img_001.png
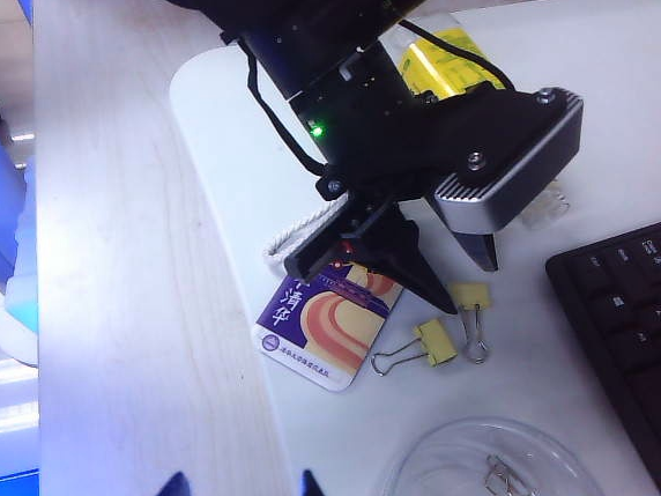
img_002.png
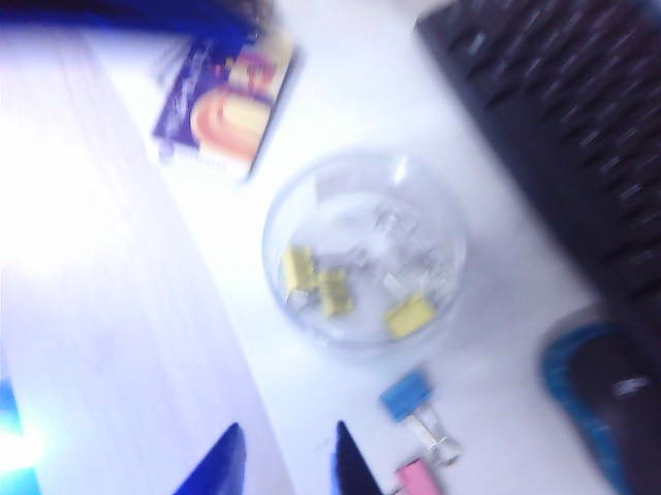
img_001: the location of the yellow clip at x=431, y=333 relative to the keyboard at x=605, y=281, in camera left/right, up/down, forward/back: 107 mm to the left, 32 mm down and 3 mm back
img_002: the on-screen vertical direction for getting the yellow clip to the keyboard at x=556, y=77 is up
